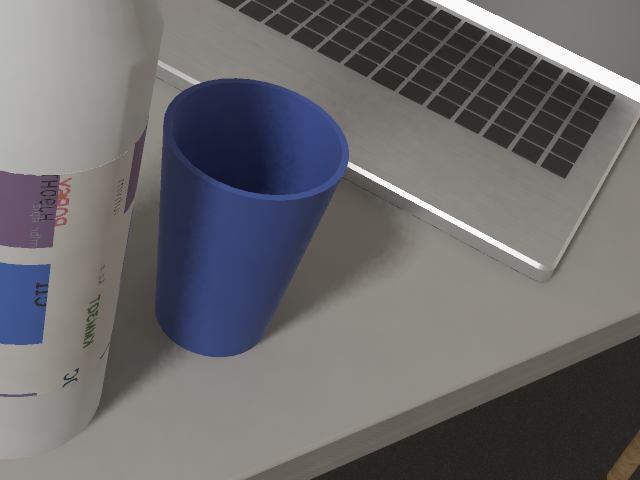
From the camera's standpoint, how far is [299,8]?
0.70 m

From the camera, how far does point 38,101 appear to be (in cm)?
31.5

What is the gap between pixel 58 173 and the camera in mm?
336

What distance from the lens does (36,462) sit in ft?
1.43

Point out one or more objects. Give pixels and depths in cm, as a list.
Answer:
- laptop (444,101): 66.5 cm

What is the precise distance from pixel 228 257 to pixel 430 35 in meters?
0.33

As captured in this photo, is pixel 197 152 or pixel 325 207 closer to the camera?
pixel 325 207

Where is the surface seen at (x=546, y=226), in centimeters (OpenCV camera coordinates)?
(12.4, -0.7, 60.3)

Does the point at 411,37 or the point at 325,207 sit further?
the point at 411,37

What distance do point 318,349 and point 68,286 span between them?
0.548ft

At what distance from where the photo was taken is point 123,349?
1.596ft

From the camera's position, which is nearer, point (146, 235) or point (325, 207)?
point (325, 207)

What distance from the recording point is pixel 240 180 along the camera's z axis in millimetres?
497

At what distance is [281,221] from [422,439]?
1.23 metres

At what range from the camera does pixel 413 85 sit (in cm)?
66.9

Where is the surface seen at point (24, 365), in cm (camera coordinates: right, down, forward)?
(-10.6, 4.5, 39.5)

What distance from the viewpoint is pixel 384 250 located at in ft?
1.89

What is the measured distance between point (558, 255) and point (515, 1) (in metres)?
0.23
